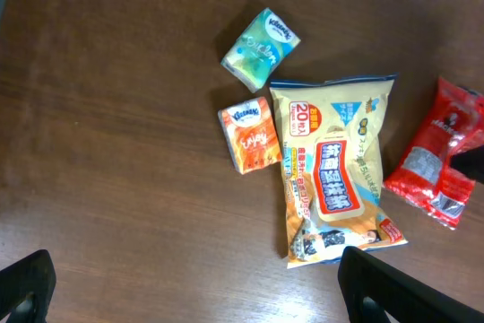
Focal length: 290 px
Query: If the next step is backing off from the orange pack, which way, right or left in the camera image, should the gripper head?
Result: left
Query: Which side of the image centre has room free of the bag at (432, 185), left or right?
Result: left
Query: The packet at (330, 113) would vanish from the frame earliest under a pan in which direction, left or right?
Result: left
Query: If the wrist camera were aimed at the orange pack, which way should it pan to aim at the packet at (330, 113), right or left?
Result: right
